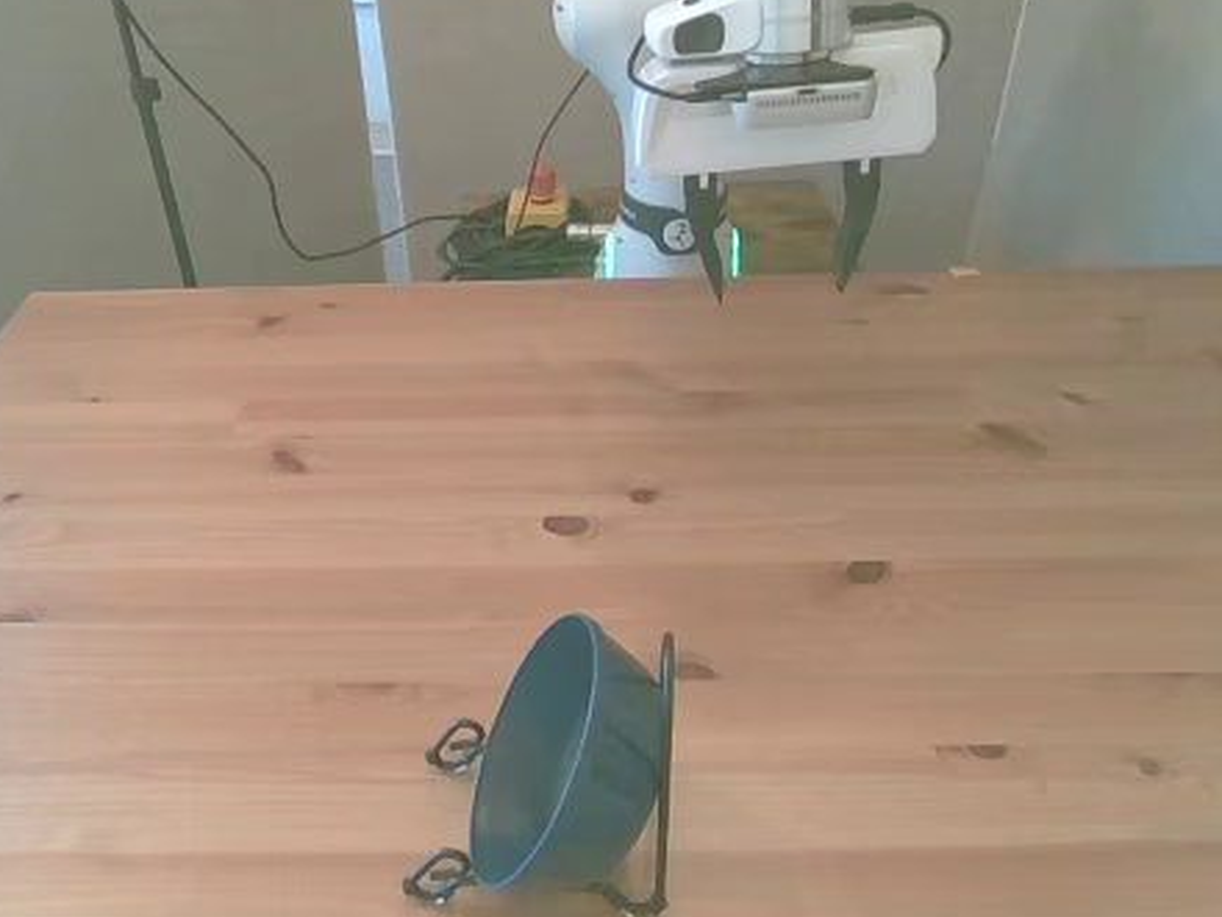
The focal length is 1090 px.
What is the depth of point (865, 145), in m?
0.712
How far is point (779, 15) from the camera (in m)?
0.651
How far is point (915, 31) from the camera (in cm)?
69.3
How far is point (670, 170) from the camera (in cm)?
72.0
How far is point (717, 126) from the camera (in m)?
0.706
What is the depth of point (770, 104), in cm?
70.2
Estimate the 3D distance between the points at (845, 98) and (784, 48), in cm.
6.7
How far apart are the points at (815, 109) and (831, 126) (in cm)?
1.6
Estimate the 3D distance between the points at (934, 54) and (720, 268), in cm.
19.1
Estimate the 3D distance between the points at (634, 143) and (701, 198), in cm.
6.1
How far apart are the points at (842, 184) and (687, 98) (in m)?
0.127
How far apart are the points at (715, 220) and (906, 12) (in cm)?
17.5
